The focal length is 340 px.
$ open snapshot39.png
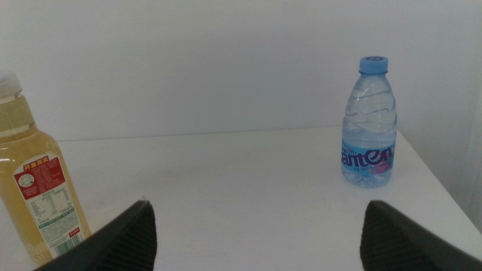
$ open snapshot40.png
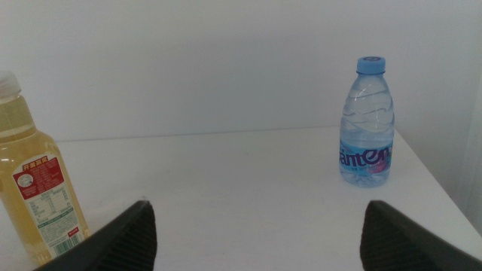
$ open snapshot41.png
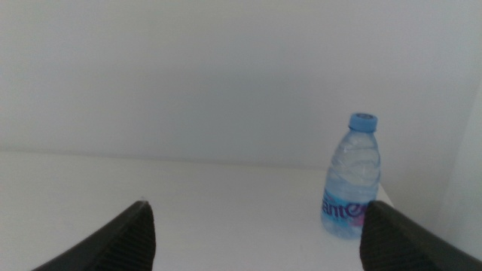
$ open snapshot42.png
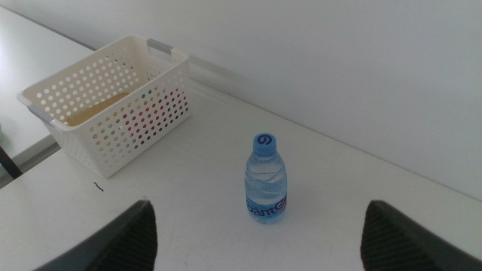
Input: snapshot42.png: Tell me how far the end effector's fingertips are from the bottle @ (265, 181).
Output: around 35.1 cm
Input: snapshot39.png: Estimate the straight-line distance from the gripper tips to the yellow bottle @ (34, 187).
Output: around 26.7 cm
